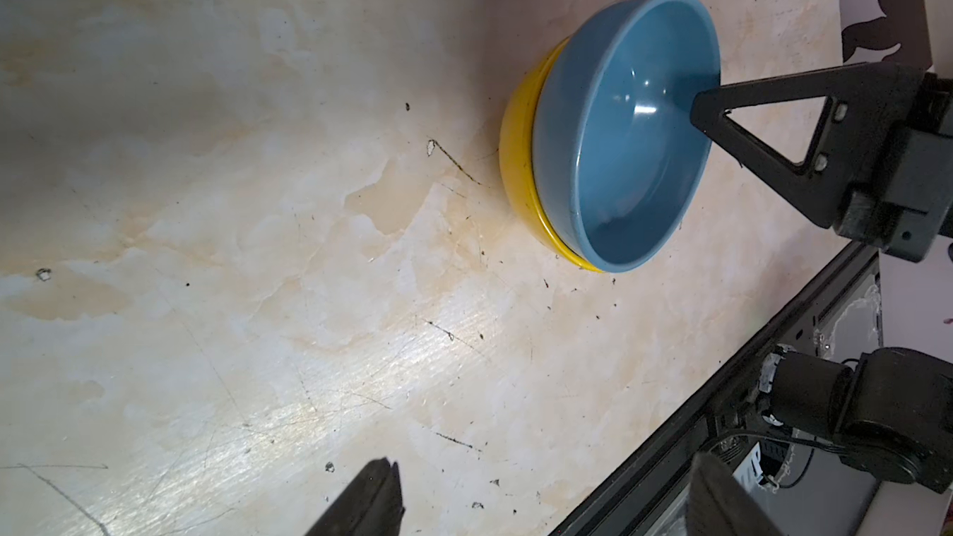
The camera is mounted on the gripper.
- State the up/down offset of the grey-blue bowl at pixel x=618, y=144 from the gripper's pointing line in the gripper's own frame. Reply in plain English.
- You need 10 mm up.
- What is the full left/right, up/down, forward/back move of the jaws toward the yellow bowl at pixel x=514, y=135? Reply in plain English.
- Shift 7 mm left, 25 mm up and 140 mm forward.
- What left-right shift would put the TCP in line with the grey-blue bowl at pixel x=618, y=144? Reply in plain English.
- Should be 46 mm right.
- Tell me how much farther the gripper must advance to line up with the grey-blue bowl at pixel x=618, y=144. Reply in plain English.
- Something like 174 mm.
